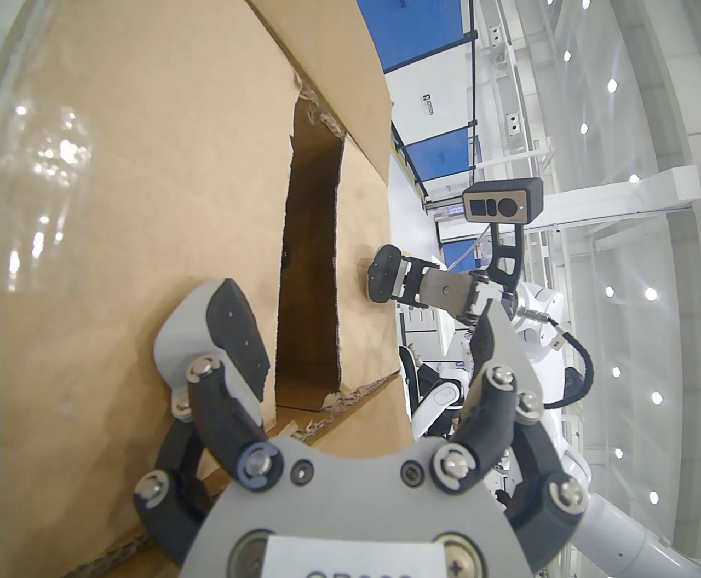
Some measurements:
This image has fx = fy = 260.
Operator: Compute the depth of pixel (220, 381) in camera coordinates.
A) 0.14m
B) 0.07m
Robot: B) 0.07m
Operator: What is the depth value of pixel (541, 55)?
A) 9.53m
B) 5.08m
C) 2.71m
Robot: B) 5.08m
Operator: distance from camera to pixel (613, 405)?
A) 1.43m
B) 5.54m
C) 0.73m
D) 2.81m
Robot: B) 5.54m
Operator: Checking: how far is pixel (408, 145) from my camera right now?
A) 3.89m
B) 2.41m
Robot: A) 3.89m
